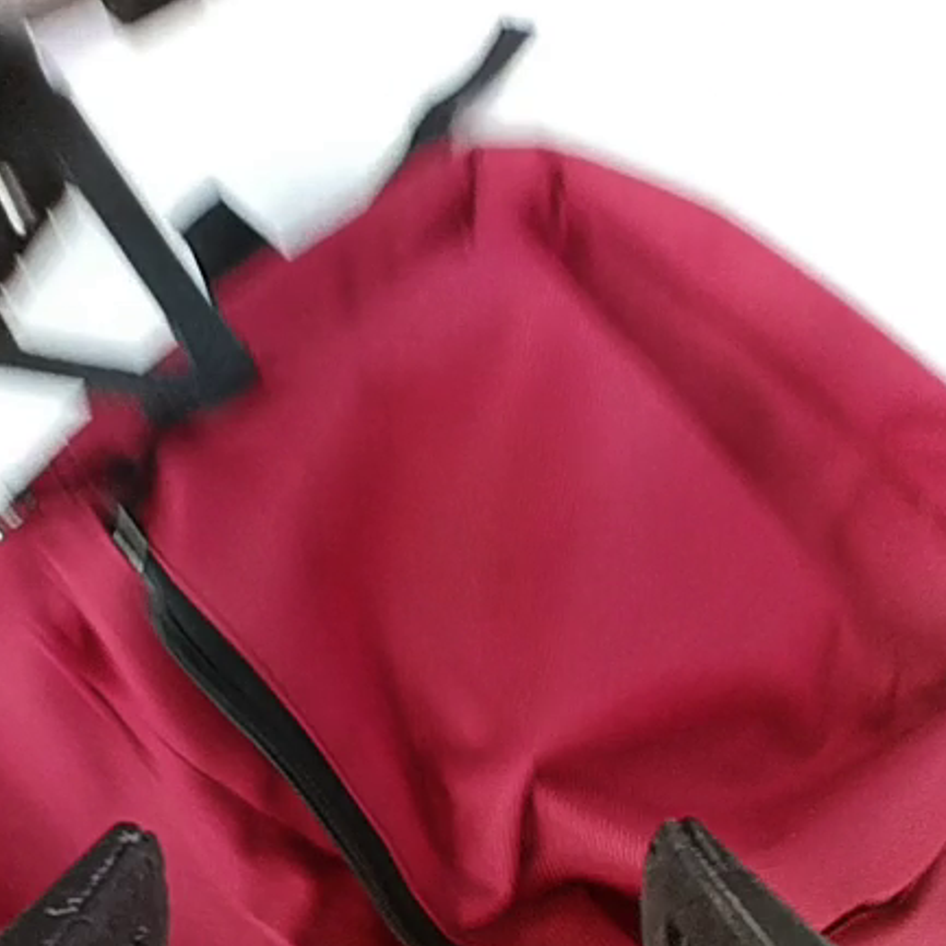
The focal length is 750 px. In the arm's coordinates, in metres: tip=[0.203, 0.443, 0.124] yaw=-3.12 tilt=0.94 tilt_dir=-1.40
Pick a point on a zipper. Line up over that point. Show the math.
Zipper: at (197, 645)
Spot straight below the gripper: (491, 844)
Error right in the picture ≈ -0.063 m
Error up in the picture ≈ 0.045 m
Picture right, in the arm's axes = (cos(yaw), sin(yaw)) = (cos(-3.12), sin(-3.12)) = (-1.000, -0.022)
Picture up, in the arm's axes = (-sin(yaw), cos(yaw)) = (0.022, -1.000)
Move = error right × picture right + error up × picture up = -0.063 × (-1.000, -0.022) + 0.045 × (0.022, -1.000) = (0.064, -0.044) m
Target = tip + move = (0.203, 0.443) + (0.064, -0.044) = (0.267, 0.399) m
Distance to move = √(0.064² + (-0.044)²) = 0.078 m
Lined up before the move (within 0.02 m)? 0.078 ≥ 0.02, so no
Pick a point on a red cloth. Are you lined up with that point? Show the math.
Red cloth: at (595, 536)
Spot straight below the gripper: (491, 844)
Error right in the picture ≈ 0.031 m
Error up in the picture ≈ 0.078 m
Picture right, in the arm's axes = (cos(yaw), sin(yaw)) = (cos(-3.12), sin(-3.12)) = (-1.000, -0.022)
Picture up, in the arm's axes = (-sin(yaw), cos(yaw)) = (0.022, -1.000)
Move = error right × picture right + error up × picture up = 0.031 × (-1.000, -0.022) + 0.078 × (0.022, -1.000) = (-0.029, -0.079) m
Target = tip + move = (0.203, 0.443) + (-0.029, -0.079) = (0.174, 0.364) m
Distance to move = √((-0.029)² + (-0.079)²) = 0.084 m
Lined up (within 0.02 m)? 0.084 ≥ 0.02, so no
